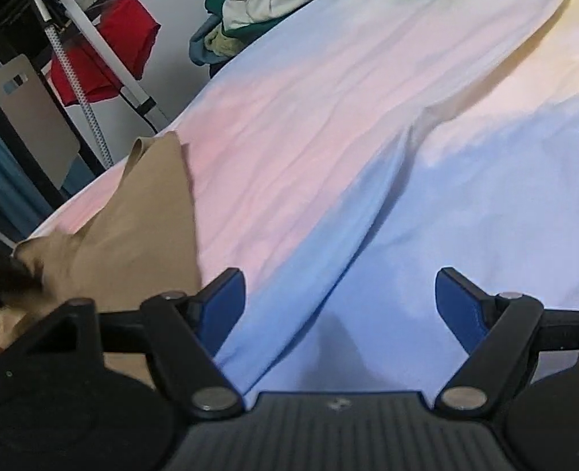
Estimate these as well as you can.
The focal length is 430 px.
Would you say the spot at pixel (176,6) or the spot at pixel (328,217) is farther from the camera?
Answer: The spot at pixel (176,6)
From where this photo was taken, how far away is the spot at pixel (489,117) (centimeters)? Spell it out.
Answer: Twenty-four centimetres
Report the depth value at the spot at pixel (355,342). (in centimeters) Spell it out.
Answer: Twenty centimetres
Compute the depth of the spot at pixel (94,66) in camera coordinates. (in centimeters) Spell it out.
Answer: One hundred eleven centimetres
